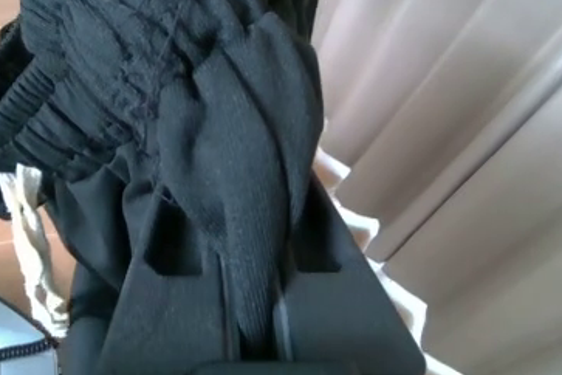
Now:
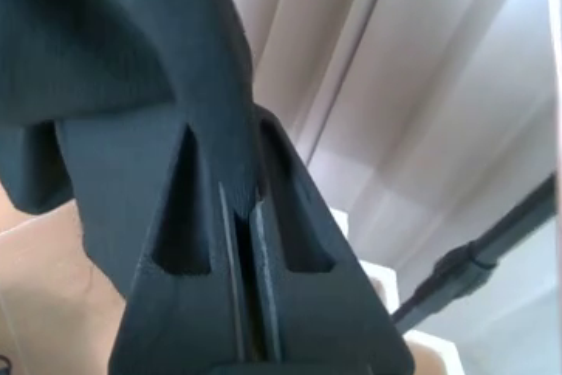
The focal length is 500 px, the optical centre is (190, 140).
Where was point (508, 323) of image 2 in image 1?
out of view
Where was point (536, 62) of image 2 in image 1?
out of view
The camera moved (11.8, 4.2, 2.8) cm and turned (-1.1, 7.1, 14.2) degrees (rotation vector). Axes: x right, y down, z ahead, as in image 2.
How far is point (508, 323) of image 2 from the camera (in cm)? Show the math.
In image 1: out of view, so can't triangulate
Depth ≈ 98.6 cm
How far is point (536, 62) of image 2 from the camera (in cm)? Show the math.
In image 1: out of view, so can't triangulate
Depth ≈ 72.4 cm
